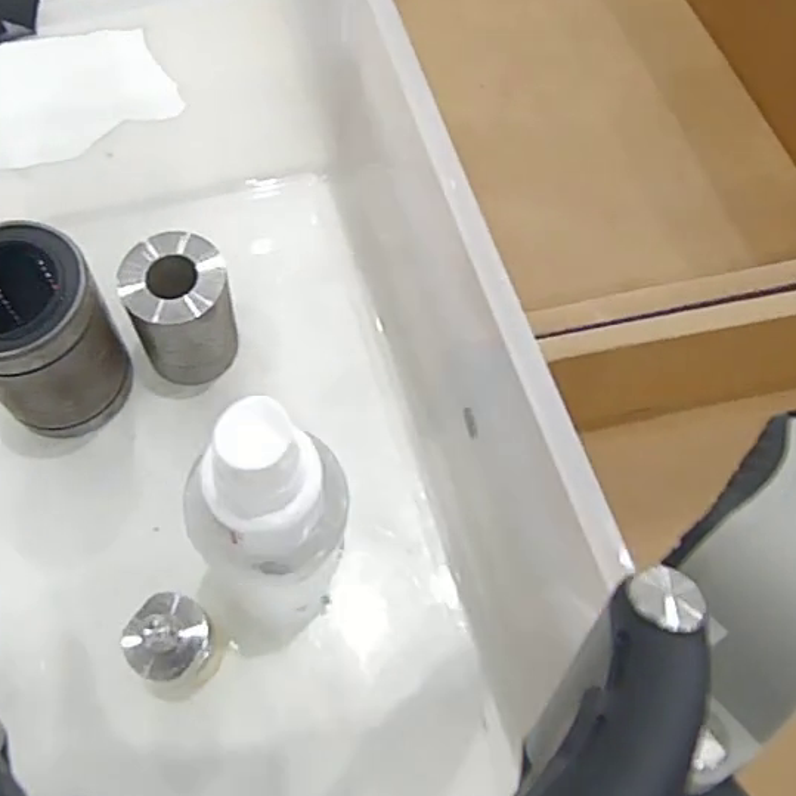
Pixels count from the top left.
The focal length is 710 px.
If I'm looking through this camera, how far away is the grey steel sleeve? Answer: Close to 24.2 cm.
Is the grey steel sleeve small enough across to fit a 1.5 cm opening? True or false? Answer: False.
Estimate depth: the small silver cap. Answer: 20.2 cm, roughly.
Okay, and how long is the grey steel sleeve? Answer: Best guess, 5.8 cm.
